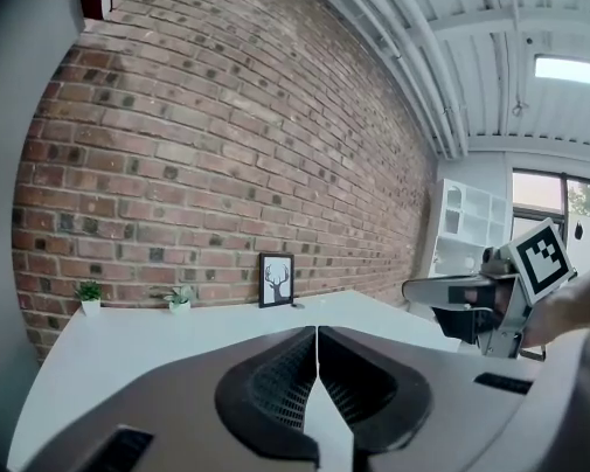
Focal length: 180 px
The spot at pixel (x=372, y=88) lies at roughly 920 mm from the camera.
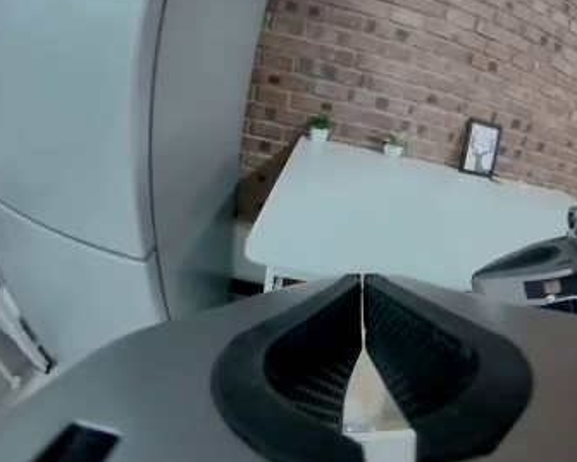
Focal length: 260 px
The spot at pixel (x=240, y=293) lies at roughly 1214 mm from the camera.
